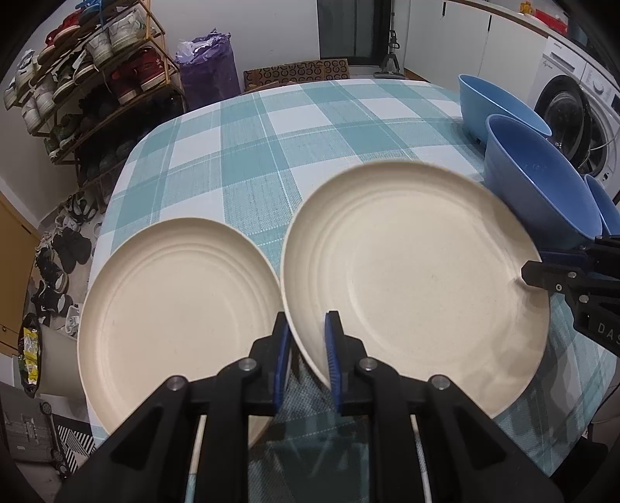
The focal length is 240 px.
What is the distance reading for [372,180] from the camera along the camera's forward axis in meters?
0.18

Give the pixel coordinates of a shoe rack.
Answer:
(89, 81)

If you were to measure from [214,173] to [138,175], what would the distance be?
14.2 centimetres

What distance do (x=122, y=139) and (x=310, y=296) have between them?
1105 mm

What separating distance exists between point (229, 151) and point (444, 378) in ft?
0.99

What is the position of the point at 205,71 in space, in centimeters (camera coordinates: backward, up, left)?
(-52.7, 58.9, 32.5)

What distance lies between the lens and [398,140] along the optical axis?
262 millimetres

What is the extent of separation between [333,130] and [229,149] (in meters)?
0.14

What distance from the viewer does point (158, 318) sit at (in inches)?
6.34

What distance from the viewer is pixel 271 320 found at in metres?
0.15

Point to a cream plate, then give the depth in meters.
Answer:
(419, 283), 0.153 meters

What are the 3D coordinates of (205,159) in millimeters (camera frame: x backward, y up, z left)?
(-262, 123, 128)

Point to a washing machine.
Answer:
(581, 112)

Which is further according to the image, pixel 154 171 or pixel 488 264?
pixel 154 171

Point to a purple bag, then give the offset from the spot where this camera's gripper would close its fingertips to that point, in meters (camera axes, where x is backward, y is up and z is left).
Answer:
(209, 66), offset (-0.388, 0.634, 0.307)

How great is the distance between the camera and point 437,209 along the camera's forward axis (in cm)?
18.0

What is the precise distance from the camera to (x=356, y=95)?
334mm

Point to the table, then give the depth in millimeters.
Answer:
(271, 163), 247 millimeters

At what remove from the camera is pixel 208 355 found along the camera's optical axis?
147 mm

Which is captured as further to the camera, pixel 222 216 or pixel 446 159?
pixel 446 159

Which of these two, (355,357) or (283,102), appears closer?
(355,357)

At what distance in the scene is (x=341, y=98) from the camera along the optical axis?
328 millimetres
